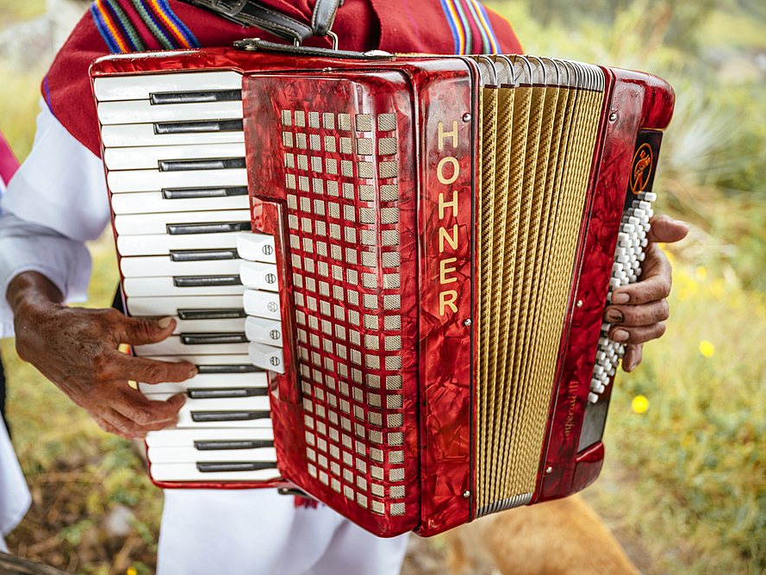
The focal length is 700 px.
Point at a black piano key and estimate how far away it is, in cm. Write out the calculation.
Pixel: (196, 96)
Endpoints: (150, 99), (241, 95)
Apparent size = sqrt((241 - 150)**2 + (99 - 95)**2) = 91 px
Real size ~ 8.3 cm
Depth = focal length * real size / apparent size = 700 * 8.3 / 91 = 63.8 cm
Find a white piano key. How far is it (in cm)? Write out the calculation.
Pixel: (164, 84)
Endpoints: (93, 90), (241, 78)
Apparent size = sqrt((241 - 93)**2 + (90 - 78)**2) = 148 px
Real size ~ 13.6 cm
Depth = focal length * real size / apparent size = 700 * 13.6 / 148 = 64.3 cm
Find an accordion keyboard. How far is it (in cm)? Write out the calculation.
Pixel: (190, 265)
Endpoints: (159, 75), (225, 478)
Apparent size = sqrt((225 - 159)**2 + (478 - 75)**2) = 408 px
Real size ~ 40.5 cm
Depth = focal length * real size / apparent size = 700 * 40.5 / 408 = 69.5 cm
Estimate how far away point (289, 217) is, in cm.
63.5
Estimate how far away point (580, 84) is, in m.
0.638
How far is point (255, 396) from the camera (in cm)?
74.9
